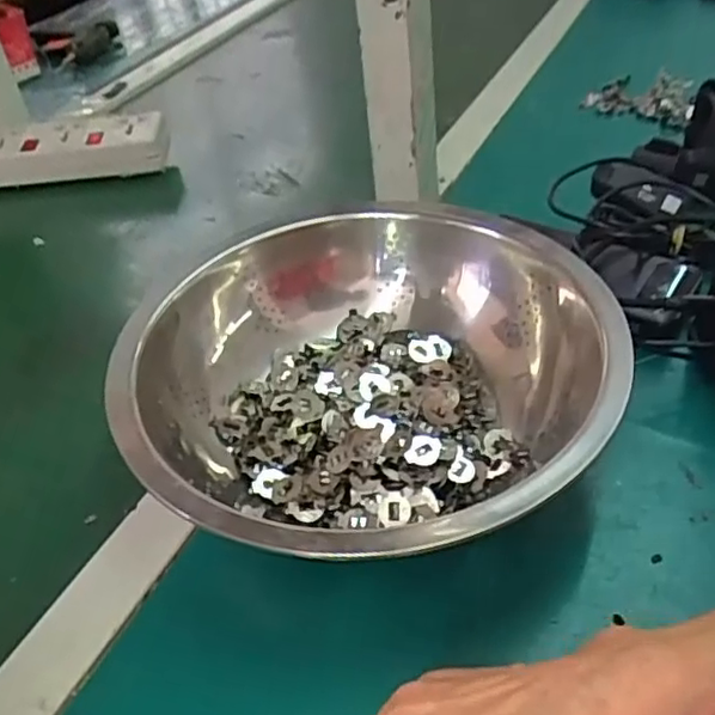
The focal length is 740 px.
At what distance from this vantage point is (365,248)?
479mm

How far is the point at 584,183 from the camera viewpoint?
546mm

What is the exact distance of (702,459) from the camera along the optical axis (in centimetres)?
39.5

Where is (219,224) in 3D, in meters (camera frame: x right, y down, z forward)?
(-0.122, -0.117, 0.657)

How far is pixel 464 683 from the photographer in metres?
0.257

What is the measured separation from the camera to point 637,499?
37.9cm

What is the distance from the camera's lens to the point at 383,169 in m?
0.568

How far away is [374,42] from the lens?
1.705 ft

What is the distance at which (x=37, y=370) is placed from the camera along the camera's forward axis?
20.73 inches

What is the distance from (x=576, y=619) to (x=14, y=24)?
991mm

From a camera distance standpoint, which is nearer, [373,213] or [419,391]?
[419,391]

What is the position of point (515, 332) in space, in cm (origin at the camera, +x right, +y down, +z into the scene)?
(9.7, -1.5, 45.3)

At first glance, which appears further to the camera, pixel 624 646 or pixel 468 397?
pixel 468 397

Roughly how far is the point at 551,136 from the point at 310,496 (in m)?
0.490

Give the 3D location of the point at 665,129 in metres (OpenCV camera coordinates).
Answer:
(0.293, -0.216, 0.700)

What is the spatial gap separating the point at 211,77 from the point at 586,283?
68.6cm

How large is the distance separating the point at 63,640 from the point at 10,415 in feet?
0.618

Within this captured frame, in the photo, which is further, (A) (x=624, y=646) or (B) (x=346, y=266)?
(B) (x=346, y=266)

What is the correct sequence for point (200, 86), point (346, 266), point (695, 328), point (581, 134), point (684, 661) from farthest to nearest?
point (200, 86) > point (581, 134) > point (346, 266) > point (695, 328) > point (684, 661)

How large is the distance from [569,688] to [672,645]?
0.042 meters

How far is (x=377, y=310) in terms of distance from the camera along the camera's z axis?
0.505 m

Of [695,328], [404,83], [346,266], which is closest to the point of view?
[695,328]
